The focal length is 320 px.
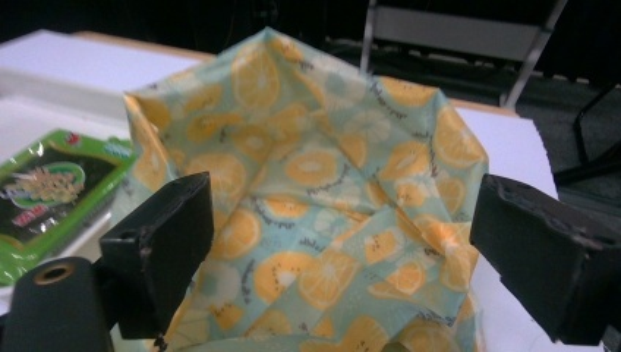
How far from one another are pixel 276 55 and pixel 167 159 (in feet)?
0.374

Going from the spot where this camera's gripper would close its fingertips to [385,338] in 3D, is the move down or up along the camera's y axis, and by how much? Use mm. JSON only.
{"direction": "down", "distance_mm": 72}

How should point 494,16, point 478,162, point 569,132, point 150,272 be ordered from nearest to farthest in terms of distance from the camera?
point 150,272 → point 478,162 → point 494,16 → point 569,132

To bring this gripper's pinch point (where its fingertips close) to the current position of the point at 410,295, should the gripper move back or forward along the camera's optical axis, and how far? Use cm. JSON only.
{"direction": "forward", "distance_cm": 7.7}

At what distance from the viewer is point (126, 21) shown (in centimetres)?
141.0

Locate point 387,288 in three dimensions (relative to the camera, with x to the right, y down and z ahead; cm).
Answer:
(4.4, 6.4, 18.1)

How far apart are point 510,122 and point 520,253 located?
0.368 metres

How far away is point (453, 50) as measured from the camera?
5.062 ft

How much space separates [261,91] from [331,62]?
5.6 centimetres

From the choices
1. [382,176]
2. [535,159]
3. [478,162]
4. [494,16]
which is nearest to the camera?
[478,162]

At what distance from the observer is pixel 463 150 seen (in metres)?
0.220

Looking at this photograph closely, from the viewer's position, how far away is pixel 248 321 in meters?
0.209

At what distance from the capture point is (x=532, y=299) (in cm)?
7.0

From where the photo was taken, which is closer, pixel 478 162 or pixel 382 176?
pixel 478 162

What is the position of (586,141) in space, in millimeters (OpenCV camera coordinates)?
(1296, -160, 1481)

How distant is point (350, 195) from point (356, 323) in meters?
0.120

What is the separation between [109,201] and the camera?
265 millimetres

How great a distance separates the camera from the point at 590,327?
0.061 metres

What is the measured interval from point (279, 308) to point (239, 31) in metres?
1.648

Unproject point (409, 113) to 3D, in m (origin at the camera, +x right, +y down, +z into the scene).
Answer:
(0.076, -0.047, 0.244)

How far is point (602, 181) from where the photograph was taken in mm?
1358

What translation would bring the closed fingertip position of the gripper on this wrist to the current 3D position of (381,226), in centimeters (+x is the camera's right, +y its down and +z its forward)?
(4.4, 3.1, 12.2)

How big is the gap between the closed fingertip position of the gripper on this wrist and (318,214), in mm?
154

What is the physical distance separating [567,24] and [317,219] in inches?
60.98

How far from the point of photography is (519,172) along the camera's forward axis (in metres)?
0.314

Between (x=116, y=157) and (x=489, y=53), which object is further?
(x=489, y=53)

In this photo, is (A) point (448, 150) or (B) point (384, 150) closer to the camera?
(A) point (448, 150)
